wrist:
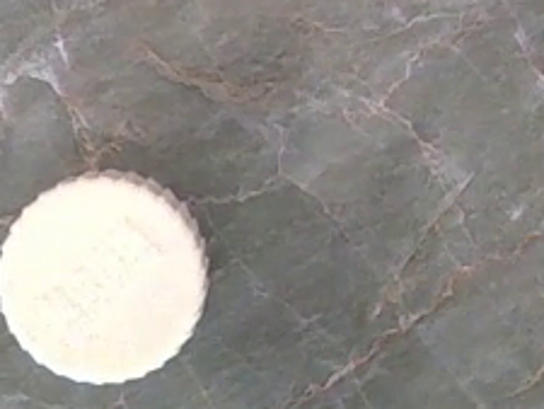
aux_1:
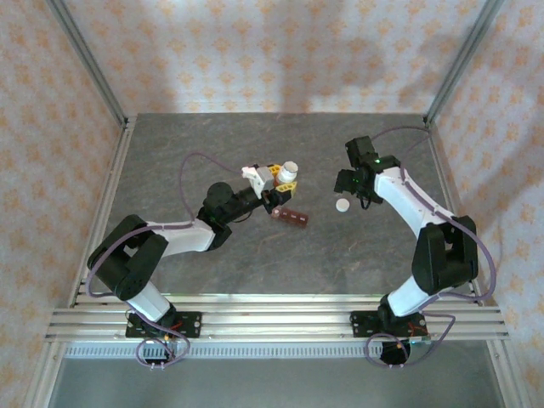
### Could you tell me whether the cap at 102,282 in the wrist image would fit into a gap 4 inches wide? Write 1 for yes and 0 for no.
1

